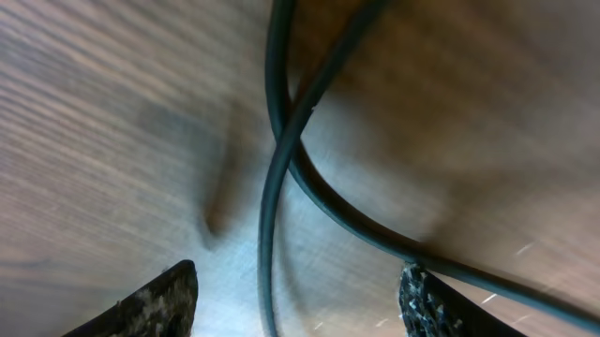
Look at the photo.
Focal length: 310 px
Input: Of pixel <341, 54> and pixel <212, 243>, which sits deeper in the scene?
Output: Pixel <212, 243>.
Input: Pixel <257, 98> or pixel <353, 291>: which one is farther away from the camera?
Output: Pixel <353, 291>.
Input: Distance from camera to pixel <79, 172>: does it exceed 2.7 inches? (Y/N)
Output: Y.
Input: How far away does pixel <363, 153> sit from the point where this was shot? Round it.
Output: 3 inches.
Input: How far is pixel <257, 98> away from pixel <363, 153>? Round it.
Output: 1 inch.
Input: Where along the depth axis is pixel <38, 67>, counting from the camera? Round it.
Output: 3 inches.
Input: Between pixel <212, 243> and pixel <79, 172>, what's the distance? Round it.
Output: 2 inches.
